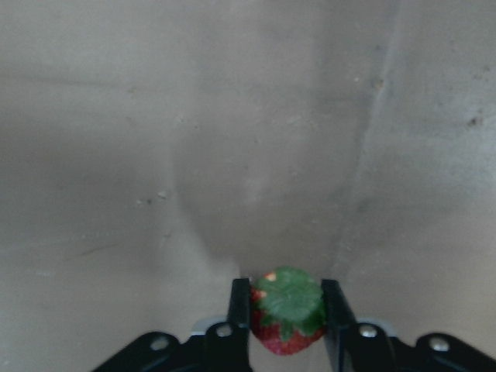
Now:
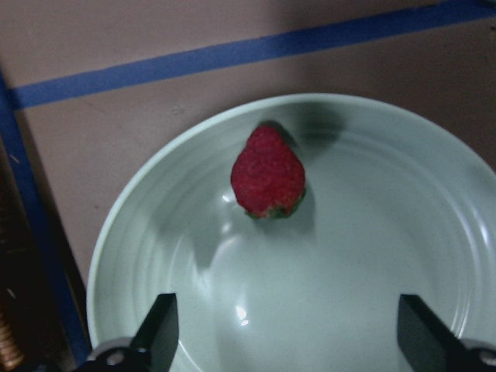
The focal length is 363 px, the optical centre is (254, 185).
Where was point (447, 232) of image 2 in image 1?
out of view
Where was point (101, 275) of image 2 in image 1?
out of view
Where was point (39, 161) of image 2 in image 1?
out of view
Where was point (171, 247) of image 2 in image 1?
out of view
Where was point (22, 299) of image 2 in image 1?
out of view
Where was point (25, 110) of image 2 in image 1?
out of view
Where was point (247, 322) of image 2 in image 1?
out of view
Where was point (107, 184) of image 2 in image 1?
out of view
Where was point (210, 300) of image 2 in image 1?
out of view
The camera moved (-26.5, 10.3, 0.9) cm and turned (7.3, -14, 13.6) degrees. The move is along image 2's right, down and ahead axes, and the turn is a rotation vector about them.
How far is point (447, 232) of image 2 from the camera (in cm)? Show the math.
Same point in image 1: out of view, so can't triangulate
Depth by eye ≈ 16.6 cm
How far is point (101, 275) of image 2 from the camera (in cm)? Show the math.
Same point in image 1: out of view, so can't triangulate
Depth by eye ≈ 15.9 cm
